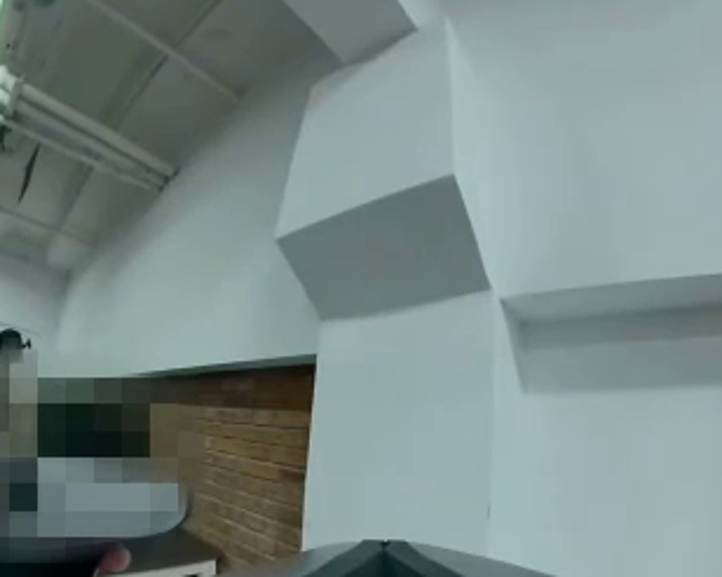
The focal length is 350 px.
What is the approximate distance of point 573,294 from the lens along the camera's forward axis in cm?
54.6

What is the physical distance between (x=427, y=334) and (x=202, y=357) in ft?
3.00

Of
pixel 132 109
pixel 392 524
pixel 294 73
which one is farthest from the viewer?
pixel 132 109

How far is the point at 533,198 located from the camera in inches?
25.21

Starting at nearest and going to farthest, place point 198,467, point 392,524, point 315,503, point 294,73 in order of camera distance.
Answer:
point 392,524 → point 315,503 → point 198,467 → point 294,73

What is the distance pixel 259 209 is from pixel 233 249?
0.17 metres

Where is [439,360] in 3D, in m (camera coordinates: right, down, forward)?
(0.137, 0.123, 0.596)

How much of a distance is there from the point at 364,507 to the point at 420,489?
0.13 meters

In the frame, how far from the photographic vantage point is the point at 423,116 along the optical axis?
0.64m

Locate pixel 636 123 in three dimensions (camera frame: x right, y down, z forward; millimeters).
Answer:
(522, -352, 570)

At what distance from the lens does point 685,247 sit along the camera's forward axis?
1.431ft

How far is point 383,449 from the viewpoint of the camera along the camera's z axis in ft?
1.95

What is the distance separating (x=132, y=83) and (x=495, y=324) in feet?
8.59

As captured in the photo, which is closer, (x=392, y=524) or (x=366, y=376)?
(x=392, y=524)

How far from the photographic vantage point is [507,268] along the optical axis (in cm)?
61.1

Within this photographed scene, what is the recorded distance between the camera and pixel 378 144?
677 mm

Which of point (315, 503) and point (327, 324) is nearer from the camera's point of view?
point (315, 503)

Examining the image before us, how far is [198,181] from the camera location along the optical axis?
1.89m

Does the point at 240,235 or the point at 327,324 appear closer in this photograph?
the point at 327,324

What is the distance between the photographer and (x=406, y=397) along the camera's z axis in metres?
0.61

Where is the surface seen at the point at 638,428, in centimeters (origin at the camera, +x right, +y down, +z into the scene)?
(50.0, 23.2, 48.8)

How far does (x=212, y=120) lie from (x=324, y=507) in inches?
93.86

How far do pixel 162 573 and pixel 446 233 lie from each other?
1281 millimetres
